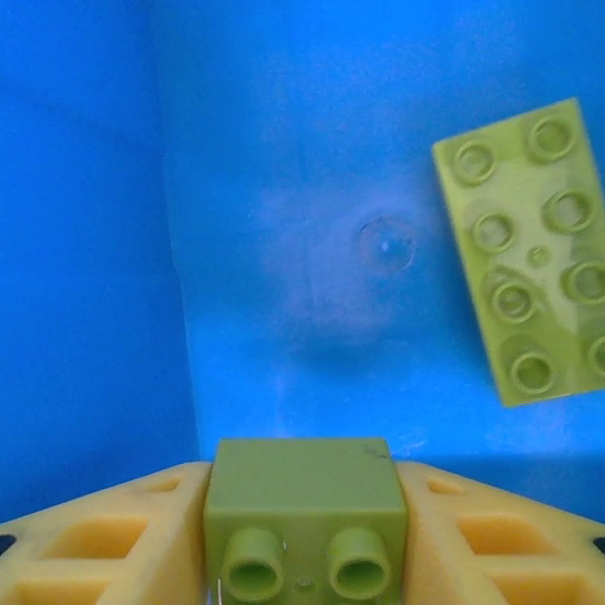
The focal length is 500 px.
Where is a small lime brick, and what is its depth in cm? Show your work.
Position in the image: (301, 503)
Opposite edges: (203, 521), (407, 521)
Size in pixels = 407 − 203 = 204 px
Actual size ≈ 3.0 cm
Distance from the camera = focal length × actual size ÷ size in pixels = 500 × 3.0 ÷ 204 = 7.4 cm
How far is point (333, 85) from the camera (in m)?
0.14
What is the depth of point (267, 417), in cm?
14.8
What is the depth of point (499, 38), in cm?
12.6
